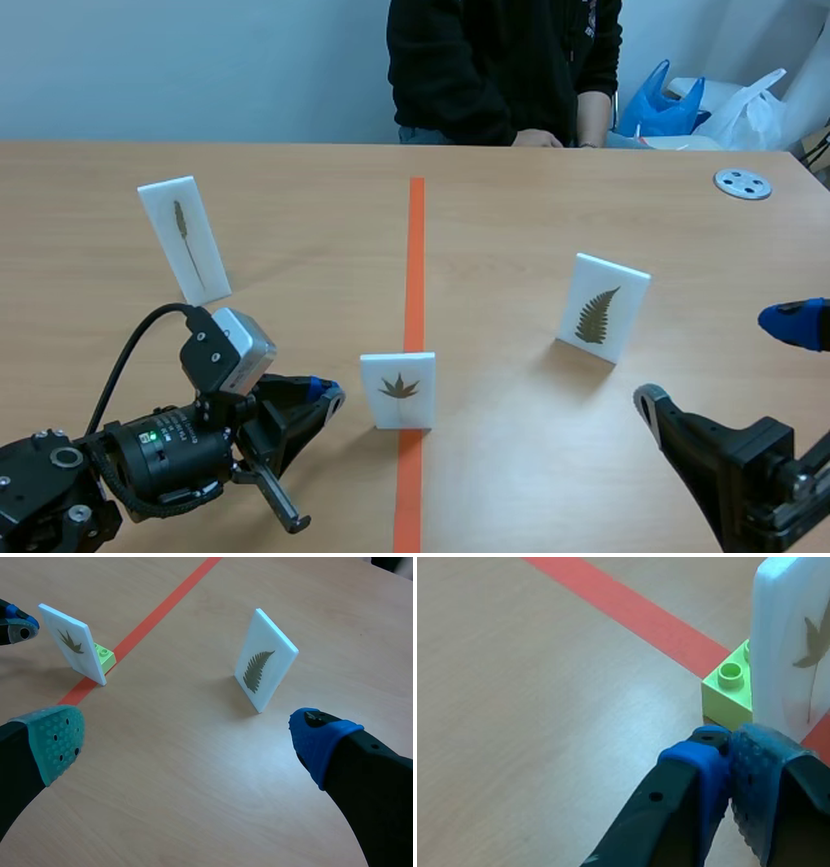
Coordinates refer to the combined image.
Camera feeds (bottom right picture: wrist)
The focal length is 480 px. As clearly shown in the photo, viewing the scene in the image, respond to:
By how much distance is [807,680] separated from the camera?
0.139m

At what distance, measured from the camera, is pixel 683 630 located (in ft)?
0.686

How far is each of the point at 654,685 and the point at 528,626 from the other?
0.066 meters

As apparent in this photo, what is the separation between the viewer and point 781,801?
98mm

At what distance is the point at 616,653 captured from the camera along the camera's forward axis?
0.205 metres

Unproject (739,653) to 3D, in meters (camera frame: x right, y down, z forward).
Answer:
(0.044, -0.022, 0.174)

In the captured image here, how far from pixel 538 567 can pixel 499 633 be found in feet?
0.153

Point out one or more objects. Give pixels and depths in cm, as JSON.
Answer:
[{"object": "green brick", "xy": [733, 689], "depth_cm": 16.6}]

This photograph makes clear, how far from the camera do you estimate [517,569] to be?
245 millimetres

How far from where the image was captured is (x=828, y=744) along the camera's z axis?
16.7cm

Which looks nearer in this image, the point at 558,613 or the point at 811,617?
the point at 811,617

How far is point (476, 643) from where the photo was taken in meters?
0.217

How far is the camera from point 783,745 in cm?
10.1

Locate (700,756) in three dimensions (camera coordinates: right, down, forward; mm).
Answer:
(17, 10, 104)

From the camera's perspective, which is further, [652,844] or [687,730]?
[687,730]

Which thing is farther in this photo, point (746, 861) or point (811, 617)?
point (746, 861)

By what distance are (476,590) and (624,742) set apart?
115mm

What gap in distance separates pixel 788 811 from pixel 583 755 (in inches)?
3.79
